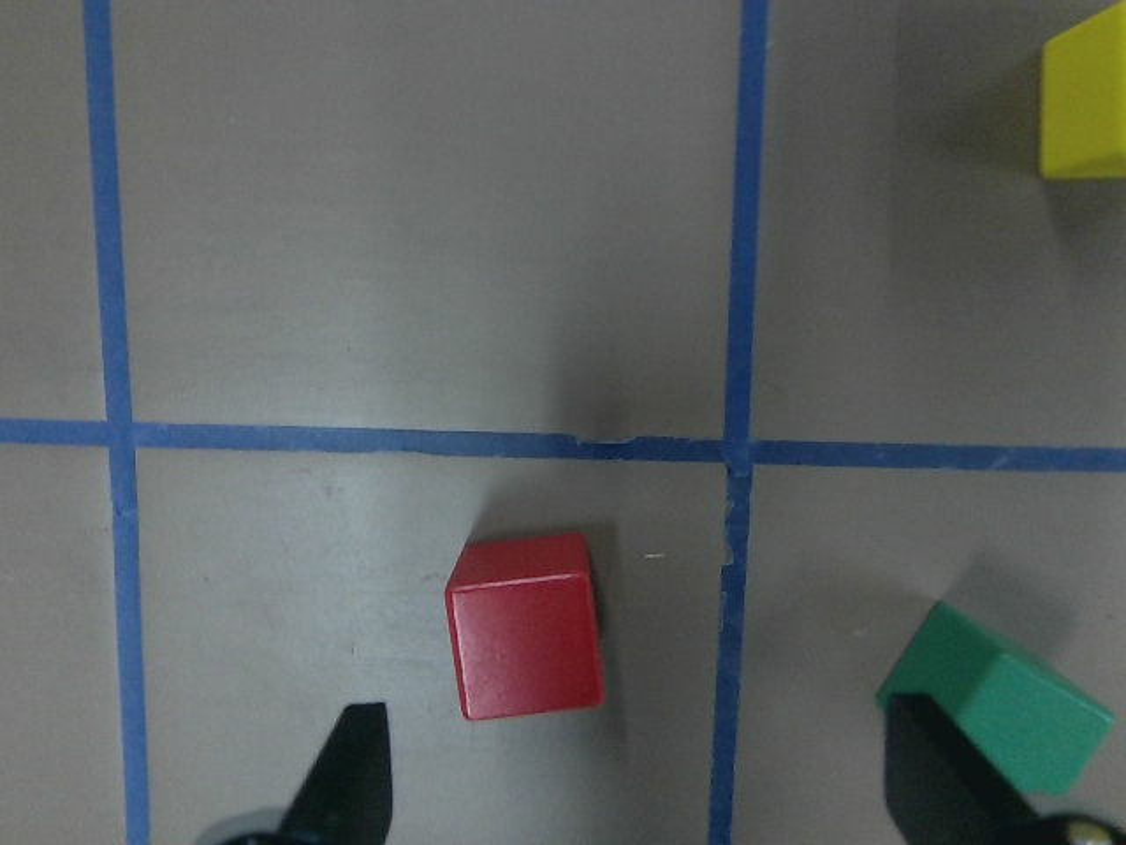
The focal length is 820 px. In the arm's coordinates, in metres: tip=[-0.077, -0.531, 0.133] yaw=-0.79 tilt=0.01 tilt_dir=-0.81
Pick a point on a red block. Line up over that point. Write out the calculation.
Red block: at (518, 594)
Going straight down, the gripper lands at: (596, 525)
Offset right in the picture ≈ -0.029 m
Offset up in the picture ≈ -0.011 m
Picture right, in the arm's axes = (cos(yaw), sin(yaw)) = (cos(-0.79), sin(-0.79)) = (0.704, -0.710)
Picture up, in the arm's axes = (-sin(yaw), cos(yaw)) = (0.710, 0.704)
Move = offset right × picture right + offset up × picture up = -0.029 × (0.704, -0.710) + (-0.011) × (0.710, 0.704) = (-0.028, 0.013) m
Target = tip + move = (-0.077, -0.531) + (-0.028, 0.013) = (-0.105, -0.518) m
Length of the move = √((-0.028)² + 0.013²) = 0.031 m
Lined up before moving (within 0.02 m)? 0.031 ≥ 0.02, so no
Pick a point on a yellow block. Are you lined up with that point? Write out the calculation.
Yellow block: at (1084, 60)
Going straight down, the gripper lands at: (596, 525)
Offset right in the picture ≈ 0.165 m
Offset up in the picture ≈ 0.163 m
Picture right, in the arm's axes = (cos(yaw), sin(yaw)) = (cos(-0.79), sin(-0.79)) = (0.704, -0.710)
Picture up, in the arm's axes = (-sin(yaw), cos(yaw)) = (0.710, 0.704)
Move = offset right × picture right + offset up × picture up = 0.165 × (0.704, -0.710) + 0.163 × (0.710, 0.704) = (0.232, -0.002) m
Target = tip + move = (-0.077, -0.531) + (0.232, -0.002) = (0.155, -0.533) m
Length of the move = √(0.232² + (-0.002)²) = 0.232 m
Lined up (within 0.02 m)? 0.232 ≥ 0.02, so no
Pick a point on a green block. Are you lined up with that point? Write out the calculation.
Green block: at (1033, 722)
Going straight down, the gripper lands at: (596, 525)
Offset right in the picture ≈ 0.147 m
Offset up in the picture ≈ -0.061 m
Picture right, in the arm's axes = (cos(yaw), sin(yaw)) = (cos(-0.79), sin(-0.79)) = (0.704, -0.710)
Picture up, in the arm's axes = (-sin(yaw), cos(yaw)) = (0.710, 0.704)
Move = offset right × picture right + offset up × picture up = 0.147 × (0.704, -0.710) + (-0.061) × (0.710, 0.704) = (0.060, -0.147) m
Target = tip + move = (-0.077, -0.531) + (0.060, -0.147) = (-0.017, -0.678) m
Length of the move = √(0.060² + (-0.147)²) = 0.159 m
Lined up (within 0.02 m)? 0.159 ≥ 0.02, so no
